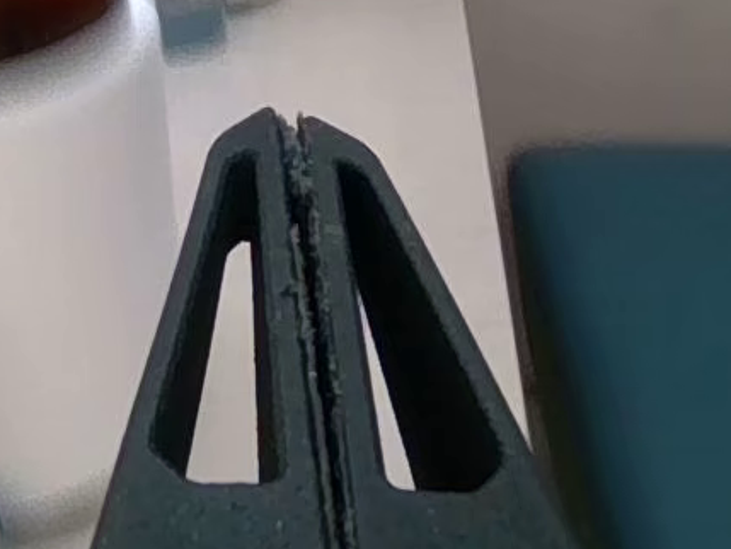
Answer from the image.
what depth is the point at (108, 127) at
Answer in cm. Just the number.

45.5

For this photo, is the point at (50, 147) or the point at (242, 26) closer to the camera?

point at (50, 147)

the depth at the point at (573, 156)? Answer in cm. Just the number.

148.9

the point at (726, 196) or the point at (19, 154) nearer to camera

point at (19, 154)

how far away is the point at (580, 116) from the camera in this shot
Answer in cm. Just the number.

155.2

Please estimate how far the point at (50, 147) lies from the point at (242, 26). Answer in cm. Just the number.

65.3

